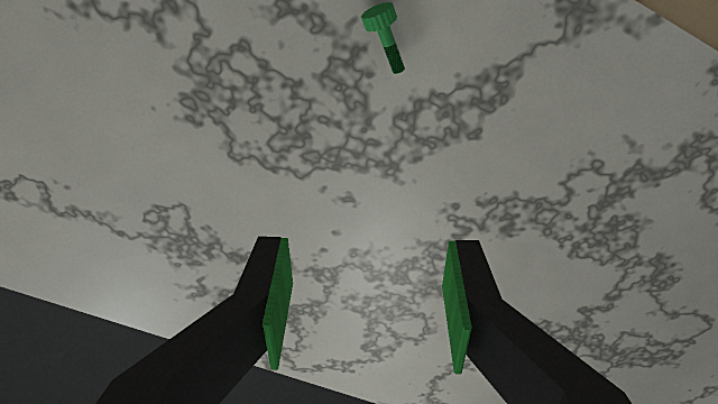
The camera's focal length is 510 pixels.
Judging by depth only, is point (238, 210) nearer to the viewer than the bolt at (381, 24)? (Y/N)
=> N
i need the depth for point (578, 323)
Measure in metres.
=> 0.230 m
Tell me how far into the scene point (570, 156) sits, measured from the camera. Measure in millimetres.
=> 175 mm
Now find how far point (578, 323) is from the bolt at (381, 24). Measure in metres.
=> 0.166 m
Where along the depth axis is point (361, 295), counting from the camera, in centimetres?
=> 22.6 cm
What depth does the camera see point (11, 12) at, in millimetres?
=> 153 mm
